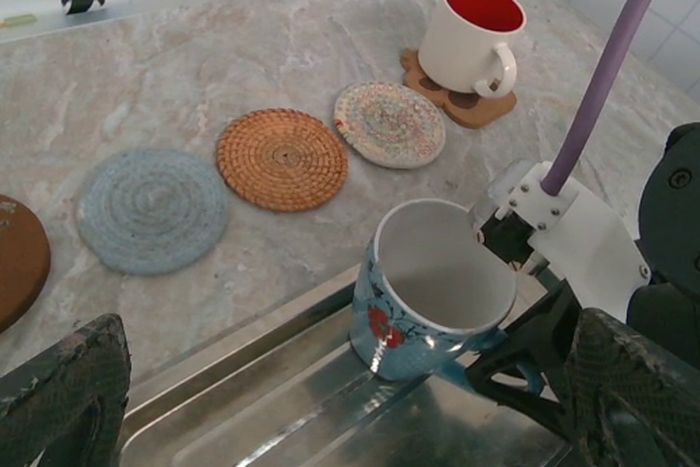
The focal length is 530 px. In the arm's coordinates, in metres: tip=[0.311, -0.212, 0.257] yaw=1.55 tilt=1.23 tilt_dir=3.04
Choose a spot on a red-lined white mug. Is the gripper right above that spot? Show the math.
Red-lined white mug: pixel (472, 40)
Spot straight below the gripper: below the picture
Gap right in the picture: about 0.155 m
Gap up in the picture: about 0.364 m
Picture right, in the arm's axes = (cos(yaw), sin(yaw)) = (cos(1.55), sin(1.55)) = (0.021, 1.000)
Picture up, in the arm's axes = (-sin(yaw), cos(yaw)) = (-1.000, 0.021)
Move = gap right * picture right + gap up * picture up = 0.155 * (0.021, 1.000) + 0.364 * (-1.000, 0.021) = (-0.361, 0.163) m
New position = tip + move = (0.311, -0.212) + (-0.361, 0.163) = (-0.050, -0.049) m
Length of the move = sqrt((-0.361)^2 + 0.163^2) = 0.396 m
Lined up (within 0.02 m)? 0.396 >= 0.02, so no
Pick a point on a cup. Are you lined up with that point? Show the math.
Cup: pixel (432, 291)
Spot straight below the gripper: below the picture
Gap right in the picture: about 0.106 m
Gap up in the picture: about 0.133 m
Picture right, in the arm's axes = (cos(yaw), sin(yaw)) = (cos(1.55), sin(1.55)) = (0.021, 1.000)
Picture up, in the arm's axes = (-sin(yaw), cos(yaw)) = (-1.000, 0.021)
Move = gap right * picture right + gap up * picture up = 0.106 * (0.021, 1.000) + 0.133 * (-1.000, 0.021) = (-0.131, 0.109) m
New position = tip + move = (0.311, -0.212) + (-0.131, 0.109) = (0.180, -0.103) m
Length of the move = sqrt((-0.131)^2 + 0.109^2) = 0.170 m
Lined up (within 0.02 m)? 0.170 >= 0.02, so no
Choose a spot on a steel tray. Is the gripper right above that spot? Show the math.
Steel tray: pixel (247, 398)
Spot straight below the gripper: below the picture
Gap right in the picture: about -0.005 m
Gap up in the picture: about 0.067 m
Picture right, in the arm's axes = (cos(yaw), sin(yaw)) = (cos(1.55), sin(1.55)) = (0.021, 1.000)
Picture up, in the arm's axes = (-sin(yaw), cos(yaw)) = (-1.000, 0.021)
Move = gap right * picture right + gap up * picture up = -0.005 * (0.021, 1.000) + 0.067 * (-1.000, 0.021) = (-0.067, -0.004) m
New position = tip + move = (0.311, -0.212) + (-0.067, -0.004) = (0.244, -0.216) m
Length of the move = sqrt((-0.067)^2 + (-0.004)^2) = 0.067 m
Lined up (within 0.02 m)? 0.067 >= 0.02, so no
